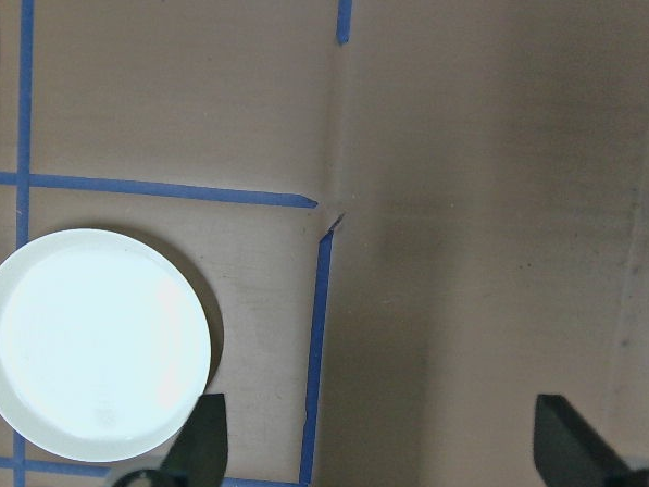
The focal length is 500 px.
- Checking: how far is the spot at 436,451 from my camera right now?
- The spot at 436,451 has a depth from the camera of 0.403 metres.
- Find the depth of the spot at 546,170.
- The distance between the lens and the spot at 546,170 is 0.377 metres.
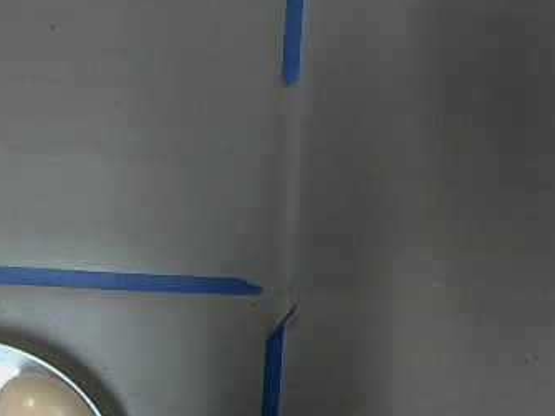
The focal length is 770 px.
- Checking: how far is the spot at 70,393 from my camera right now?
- The spot at 70,393 has a depth from the camera of 0.412 metres.
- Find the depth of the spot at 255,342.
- The distance between the lens and the spot at 255,342 is 0.442 metres.
